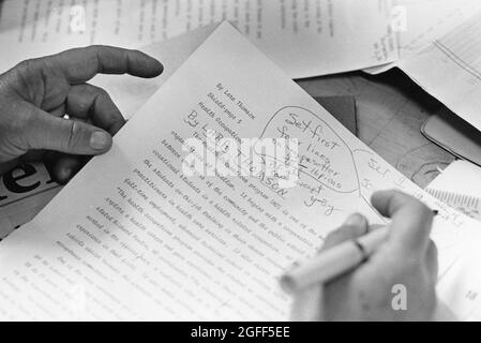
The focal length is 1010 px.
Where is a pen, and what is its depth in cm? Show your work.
Position in the image: (334, 261)
Endpoints: (282, 287), (435, 210)
Size in pixels = sqrt((435 - 282)^2 + (287 - 210)^2) = 171 px
Physical size ≈ 12.0 cm
Depth = focal length * physical size / size in pixels = 1010 * 12.0 / 171 = 70.9 cm
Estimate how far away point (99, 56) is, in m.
0.89
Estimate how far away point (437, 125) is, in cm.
89.8
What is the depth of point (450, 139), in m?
0.89
